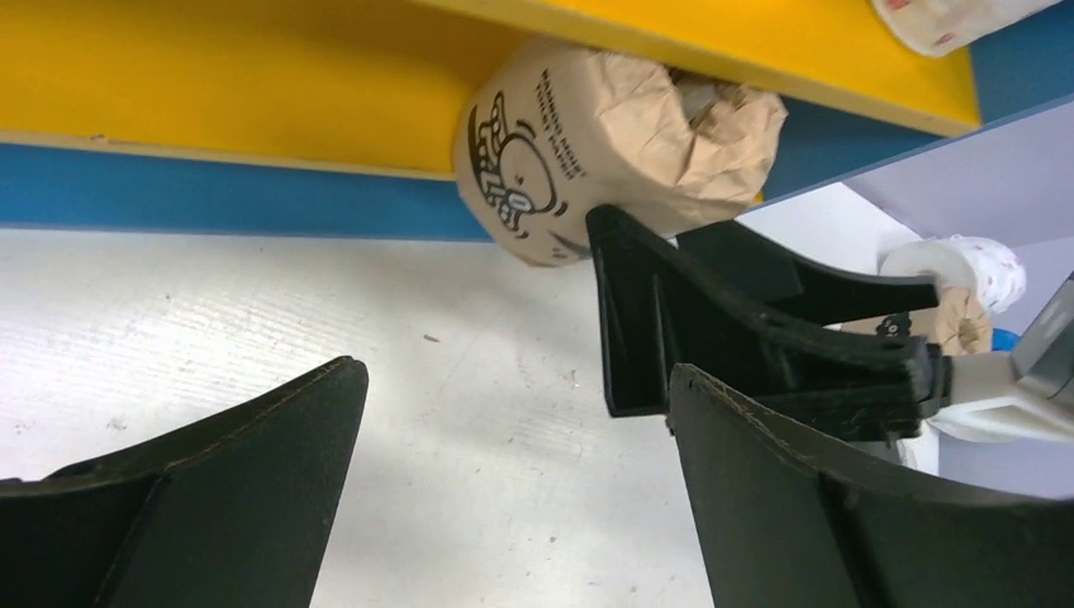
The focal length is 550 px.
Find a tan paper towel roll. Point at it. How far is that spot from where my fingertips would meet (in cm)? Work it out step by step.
Where the fingertips would meet: pixel (514, 373), depth ≈ 14.9 cm
Tan paper towel roll: pixel (579, 139), depth ≈ 19.0 cm
Forward = object depth - fingertip depth = 19.0 - 14.9 = 4.1 cm
Right of the fingertips ≈ 2.1 cm
Down from the fingertips ≈ -7.6 cm
Distance = √(forward² + right² + down²) = √(4.1² + 2.1² + (-7.6)²) = 8.9 cm
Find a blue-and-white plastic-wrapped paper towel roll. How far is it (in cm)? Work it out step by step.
Location: (972, 262)
Opposite edges: (905, 246), (1024, 289)
Span in the image = √((1024 - 905)² + (289 - 246)²) = 127 px
Real span ≈ 14.5 cm
Distance from the camera = focal length × real span / span in the image = 550 × 14.5 / 127 = 62.8 cm
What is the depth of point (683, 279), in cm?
19.3
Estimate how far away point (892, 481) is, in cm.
7.1
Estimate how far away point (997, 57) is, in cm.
27.1
